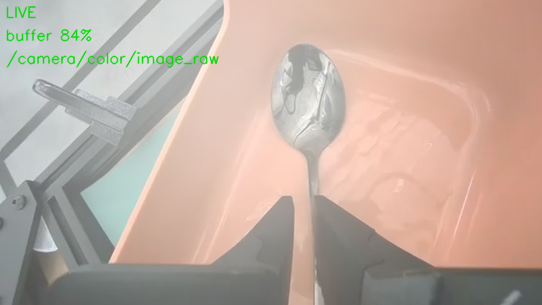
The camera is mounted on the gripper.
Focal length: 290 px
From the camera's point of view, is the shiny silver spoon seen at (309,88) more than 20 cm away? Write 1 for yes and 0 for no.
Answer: 0
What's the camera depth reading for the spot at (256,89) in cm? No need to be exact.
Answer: 16 cm
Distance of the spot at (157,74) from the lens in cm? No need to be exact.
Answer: 18 cm
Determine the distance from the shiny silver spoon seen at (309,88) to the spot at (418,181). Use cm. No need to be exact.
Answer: 7 cm
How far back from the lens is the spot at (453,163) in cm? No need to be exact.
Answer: 13 cm
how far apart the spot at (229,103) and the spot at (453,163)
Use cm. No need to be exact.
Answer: 11 cm
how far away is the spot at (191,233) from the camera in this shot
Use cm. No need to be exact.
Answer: 15 cm
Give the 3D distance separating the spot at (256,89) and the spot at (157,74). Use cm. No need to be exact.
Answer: 7 cm
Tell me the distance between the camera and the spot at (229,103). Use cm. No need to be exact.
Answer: 15 cm
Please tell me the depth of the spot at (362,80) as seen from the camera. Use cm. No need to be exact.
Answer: 16 cm
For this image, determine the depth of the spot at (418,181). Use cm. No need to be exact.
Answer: 14 cm
